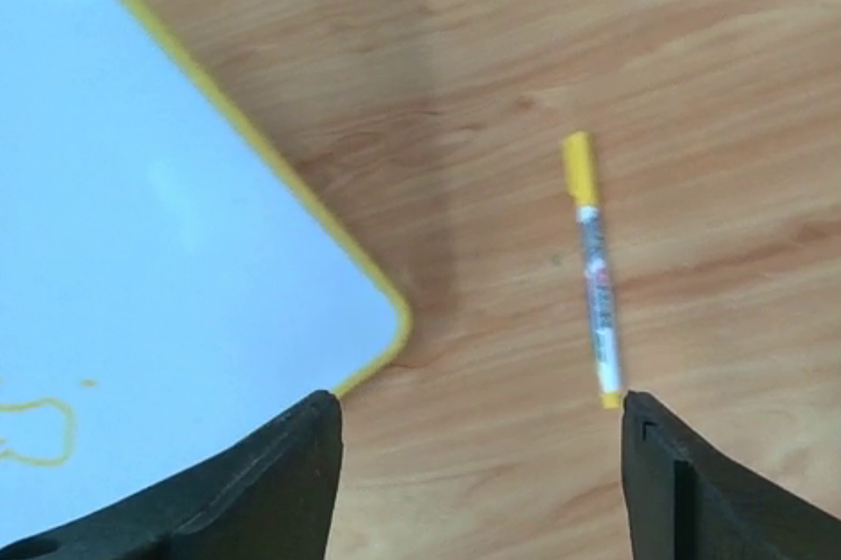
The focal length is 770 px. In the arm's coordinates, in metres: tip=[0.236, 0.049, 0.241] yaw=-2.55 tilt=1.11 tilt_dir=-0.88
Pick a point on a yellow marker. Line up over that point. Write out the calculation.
Yellow marker: at (593, 269)
Where the gripper would land: (588, 459)
Offset right in the picture ~ 0.004 m
Offset up in the picture ~ 0.092 m
Picture right, in the arm's axes = (cos(yaw), sin(yaw)) = (cos(-2.55), sin(-2.55)) = (-0.830, -0.558)
Picture up, in the arm's axes = (-sin(yaw), cos(yaw)) = (0.558, -0.830)
Move = offset right * picture right + offset up * picture up = 0.004 * (-0.830, -0.558) + 0.092 * (0.558, -0.830) = (0.048, -0.079) m
Goal = tip + move = (0.236, 0.049) + (0.048, -0.079) = (0.284, -0.030) m
Length of the move = sqrt(0.048**2 + (-0.079)**2) = 0.092 m
Lined up to begin with (within 0.02 m)? 0.092 >= 0.02, so no
